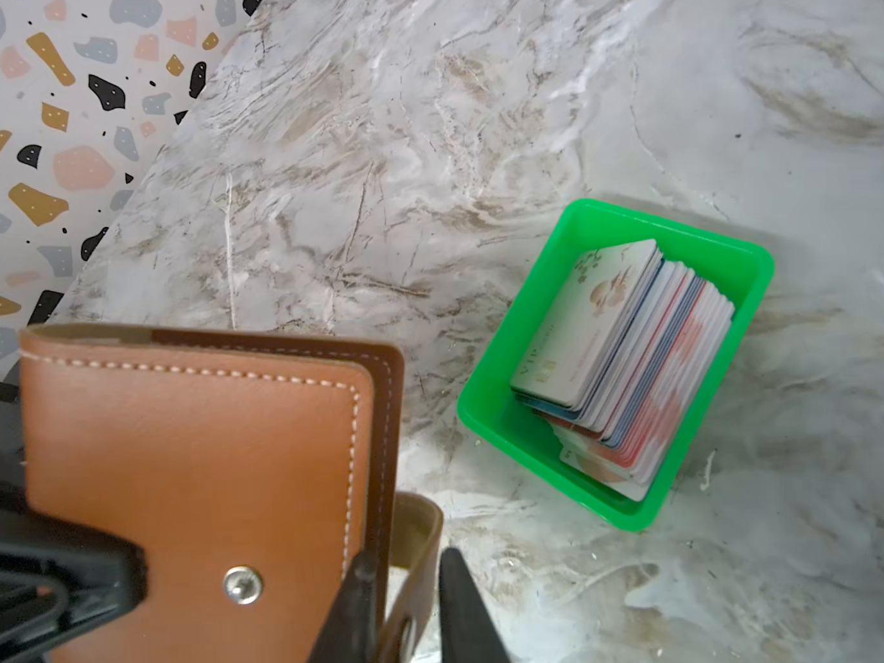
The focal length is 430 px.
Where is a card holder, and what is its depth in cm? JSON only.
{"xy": [214, 445], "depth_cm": 8.7}
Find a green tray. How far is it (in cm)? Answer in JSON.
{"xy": [594, 225], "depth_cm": 23.5}
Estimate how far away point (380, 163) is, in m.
0.366
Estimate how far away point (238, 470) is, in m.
0.087
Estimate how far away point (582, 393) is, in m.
0.193
